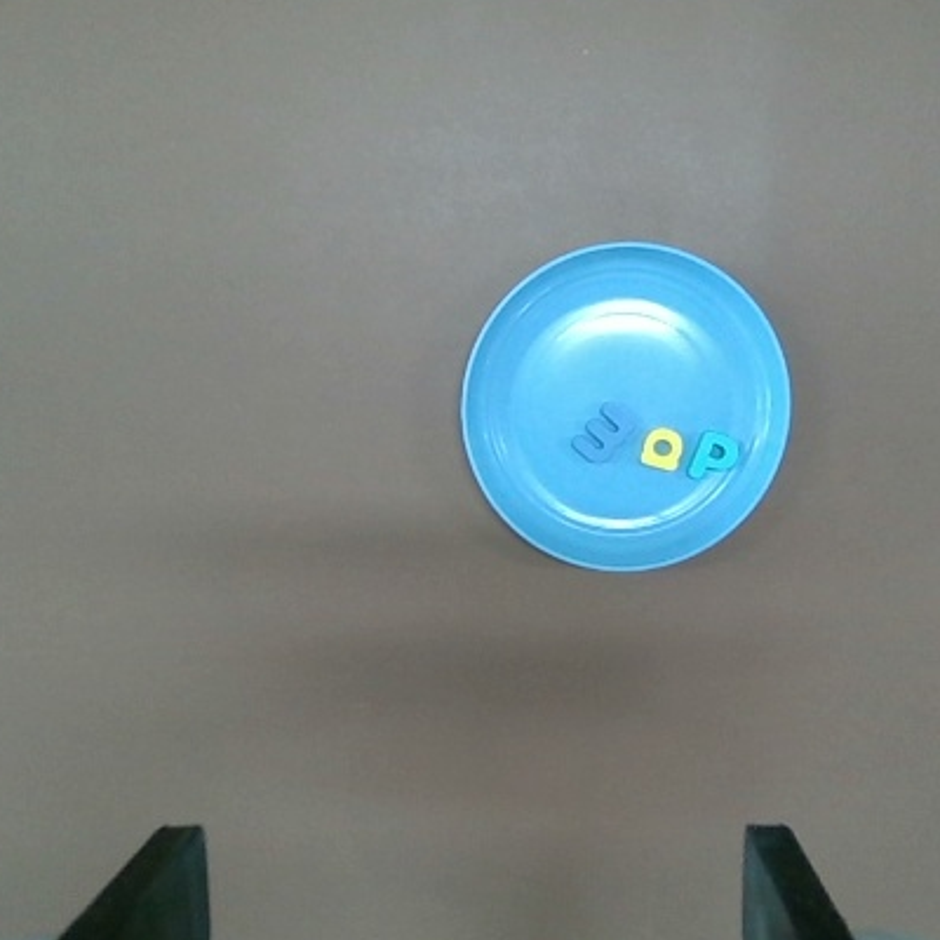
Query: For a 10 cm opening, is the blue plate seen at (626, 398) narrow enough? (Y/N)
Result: N
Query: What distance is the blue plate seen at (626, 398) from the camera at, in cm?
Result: 56.3
